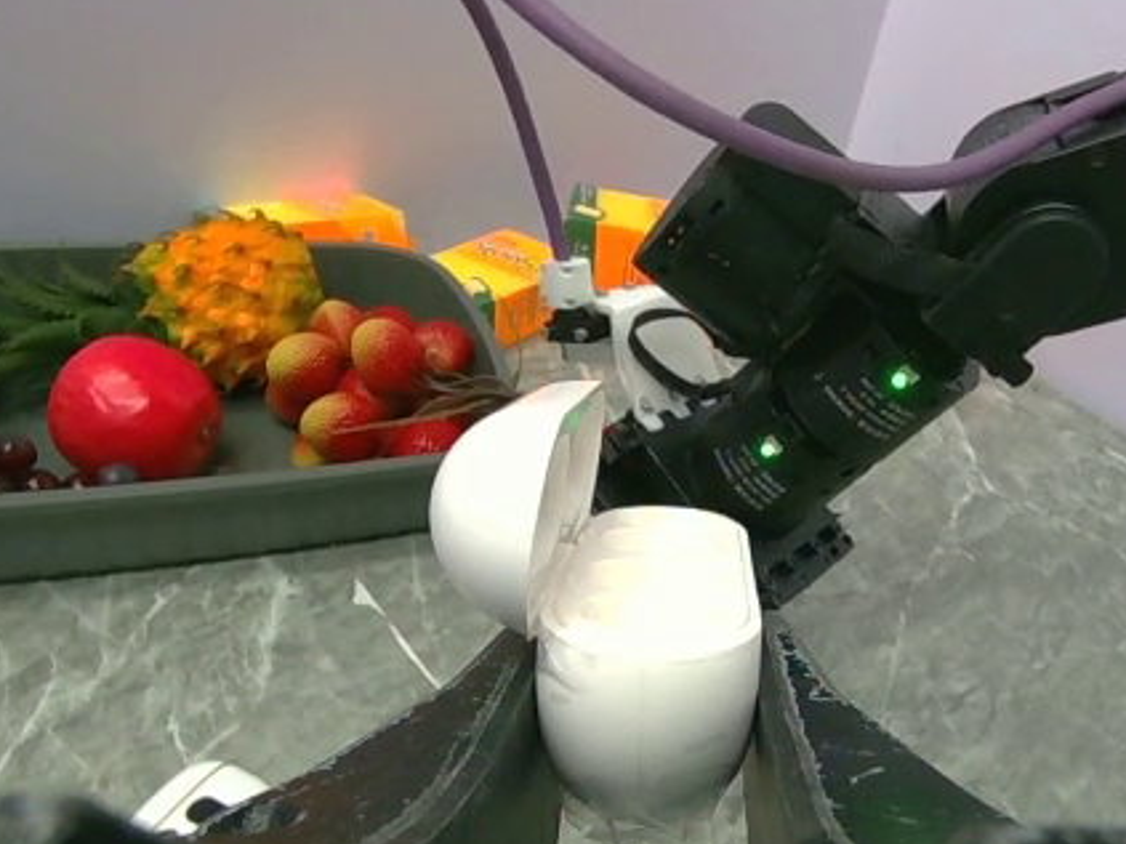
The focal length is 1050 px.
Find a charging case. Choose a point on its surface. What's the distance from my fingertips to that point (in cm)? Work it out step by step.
Where the fingertips would meet: pixel (663, 628), depth ≈ 14.9 cm
Charging case: pixel (634, 597), depth ≈ 11.3 cm
Ahead = object depth − fingertip depth = 11.3 − 14.9 = -3.6 cm
Right of the fingertips ≈ -0.2 cm
Down from the fingertips ≈ -0.8 cm
Total distance = √(ahead² + right² + down²) = √((-3.6)² + (-0.2)² + (-0.8)²) = 3.7 cm
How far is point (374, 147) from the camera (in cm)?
75.7
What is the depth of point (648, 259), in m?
0.339
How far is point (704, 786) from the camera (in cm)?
10.9
